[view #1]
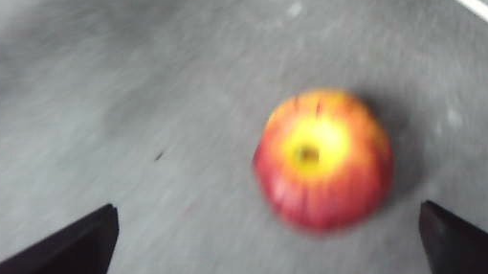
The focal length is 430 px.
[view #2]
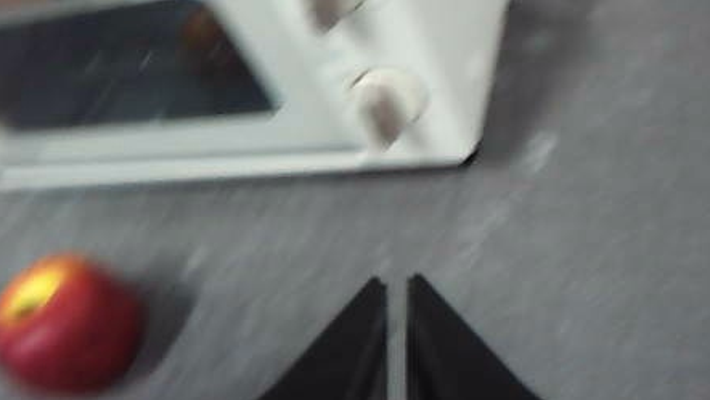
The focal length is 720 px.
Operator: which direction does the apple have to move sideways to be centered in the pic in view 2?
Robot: right
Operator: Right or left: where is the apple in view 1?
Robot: right
